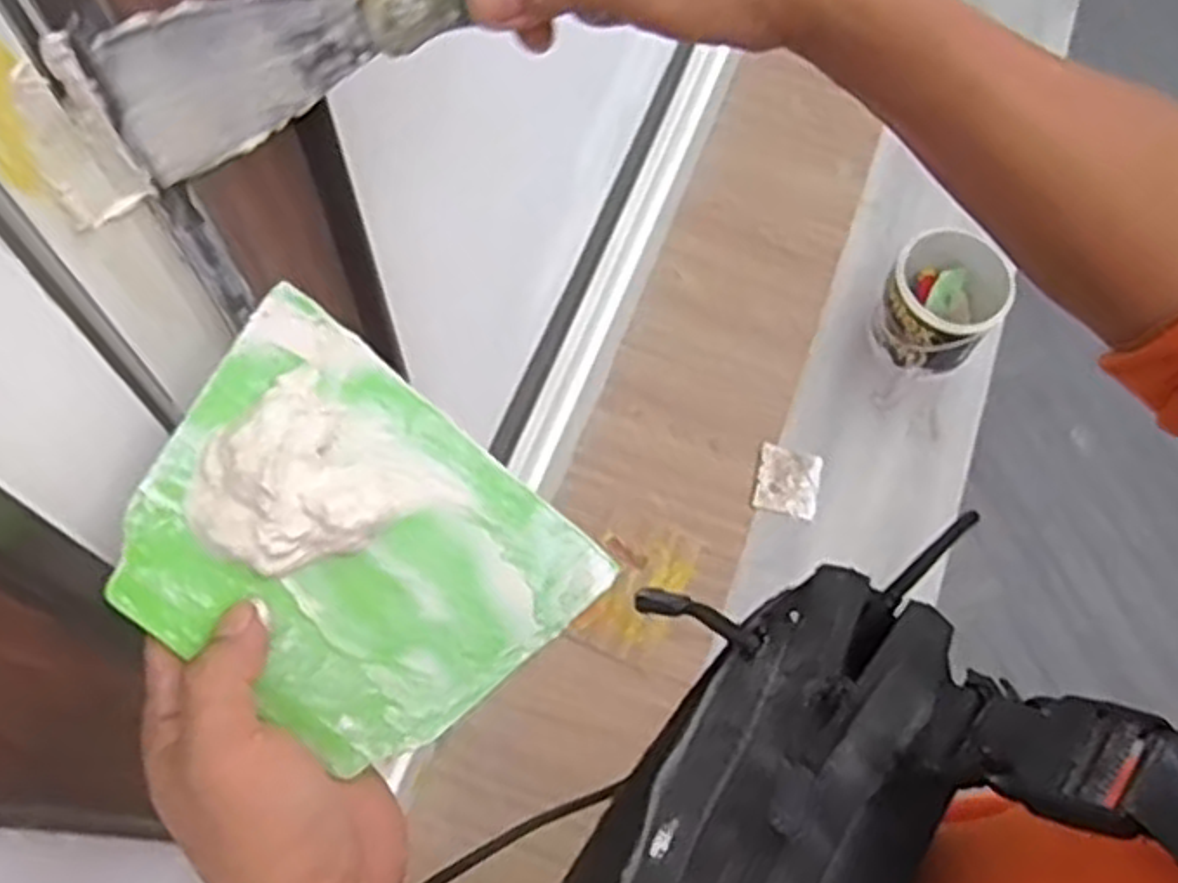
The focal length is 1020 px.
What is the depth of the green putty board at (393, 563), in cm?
38.3
